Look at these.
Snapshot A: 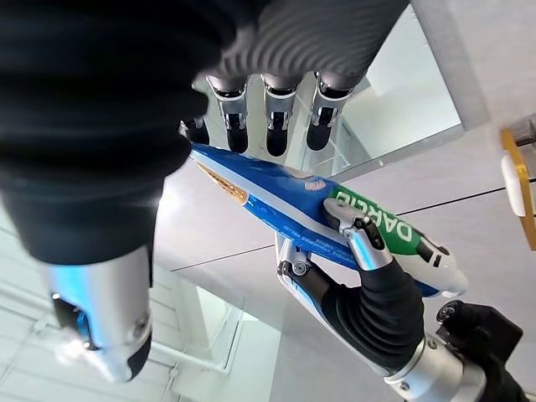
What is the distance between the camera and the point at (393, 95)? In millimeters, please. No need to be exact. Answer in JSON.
{"value_mm": 547}

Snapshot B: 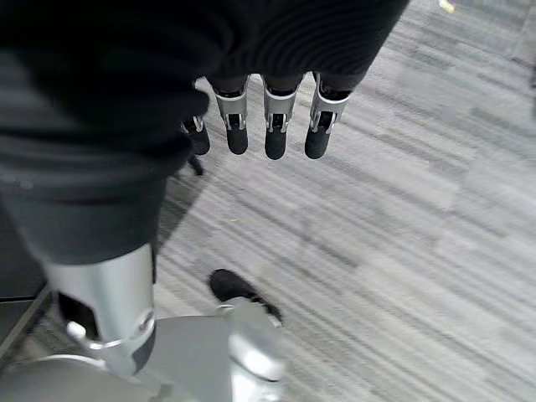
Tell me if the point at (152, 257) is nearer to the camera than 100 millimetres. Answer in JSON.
{"value": true}

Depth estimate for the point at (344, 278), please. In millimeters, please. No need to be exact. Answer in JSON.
{"value_mm": 562}

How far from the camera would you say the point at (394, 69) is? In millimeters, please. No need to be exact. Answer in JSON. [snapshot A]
{"value_mm": 508}

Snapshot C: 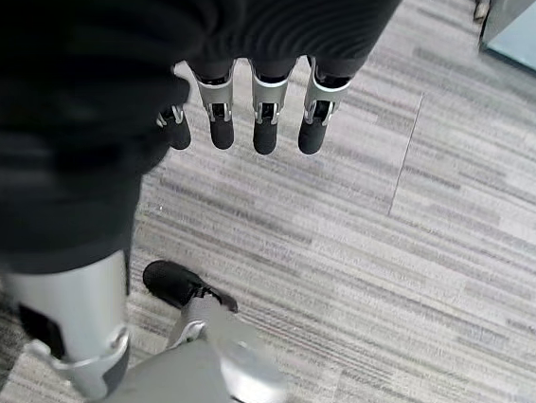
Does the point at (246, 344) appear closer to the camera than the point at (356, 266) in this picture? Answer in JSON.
{"value": true}

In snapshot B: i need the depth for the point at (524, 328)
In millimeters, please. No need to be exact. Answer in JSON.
{"value_mm": 521}

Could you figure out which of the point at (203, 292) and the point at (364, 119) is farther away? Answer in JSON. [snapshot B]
{"value": "point at (364, 119)"}

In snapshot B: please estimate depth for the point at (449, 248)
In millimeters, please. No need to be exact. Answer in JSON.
{"value_mm": 570}

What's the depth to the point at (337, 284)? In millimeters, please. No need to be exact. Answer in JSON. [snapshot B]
{"value_mm": 559}

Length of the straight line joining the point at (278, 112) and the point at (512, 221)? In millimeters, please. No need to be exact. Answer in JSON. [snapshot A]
{"value_mm": 817}

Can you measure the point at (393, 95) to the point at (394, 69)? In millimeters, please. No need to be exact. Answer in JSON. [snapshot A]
{"value_mm": 54}

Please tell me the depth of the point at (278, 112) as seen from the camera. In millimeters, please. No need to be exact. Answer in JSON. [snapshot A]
{"value_mm": 159}

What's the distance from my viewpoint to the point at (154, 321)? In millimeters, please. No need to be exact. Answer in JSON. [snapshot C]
{"value_mm": 487}

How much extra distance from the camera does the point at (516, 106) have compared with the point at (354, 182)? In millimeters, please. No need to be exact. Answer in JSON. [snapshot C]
{"value_mm": 100}

